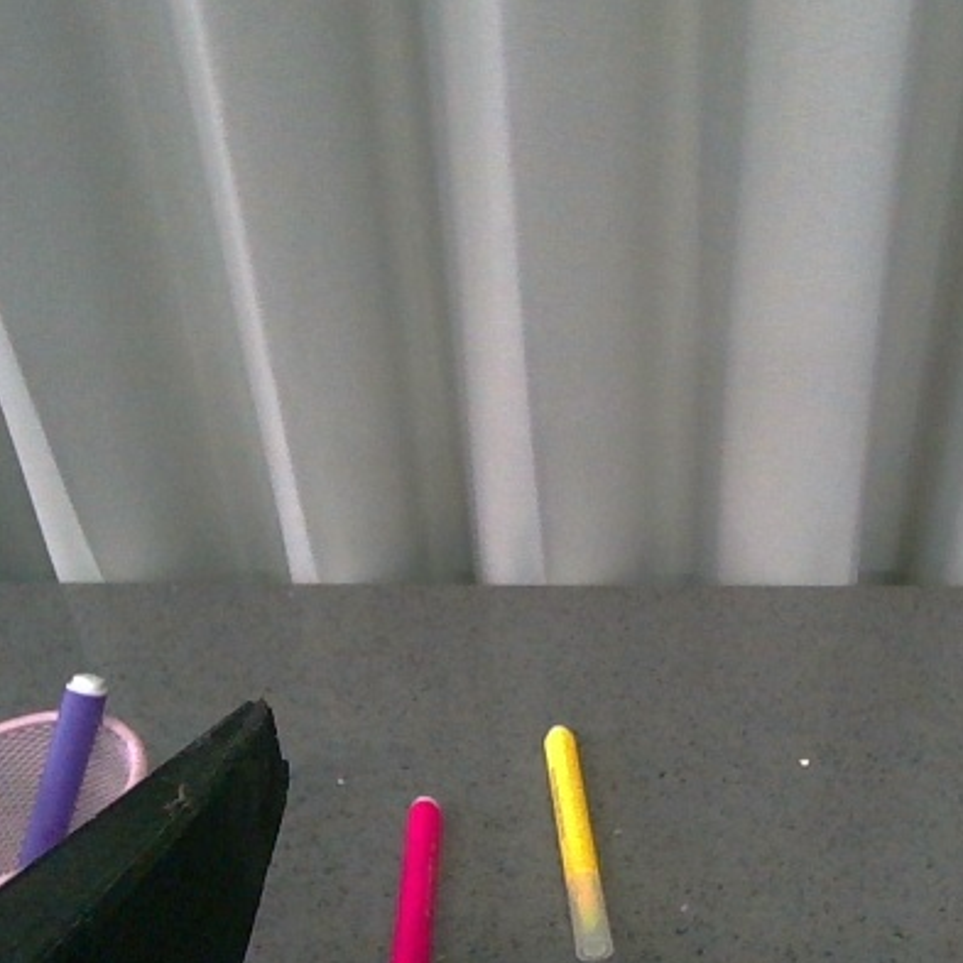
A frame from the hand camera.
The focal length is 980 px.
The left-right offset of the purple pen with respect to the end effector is 181 millimetres left.
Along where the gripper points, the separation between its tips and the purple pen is 178 millimetres.
